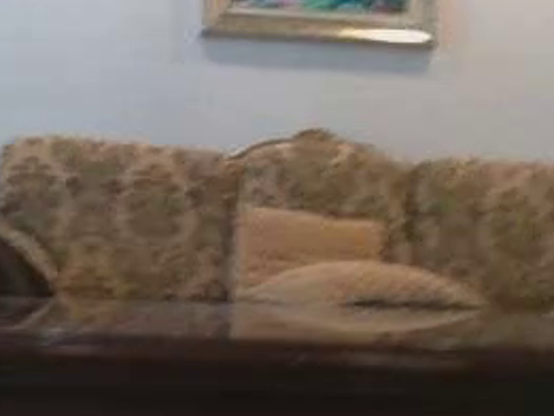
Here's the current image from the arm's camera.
Query: Along the viewing direction, how far away is point (436, 400), in meters? A rough figure will do. Leave out the unit.
Result: 0.7
Query: In three-dimensional space, how far apart are point (436, 400) and point (240, 243), in meters? A rough figure will do. Leave out the unit.
Result: 1.9
Query: How far back from the lens is point (240, 243), in meters? A rough figure will do. Leave out the unit.
Result: 2.5
Query: depth check: point (306, 245) beyond point (342, 3)? Reply YES or NO.
Result: NO
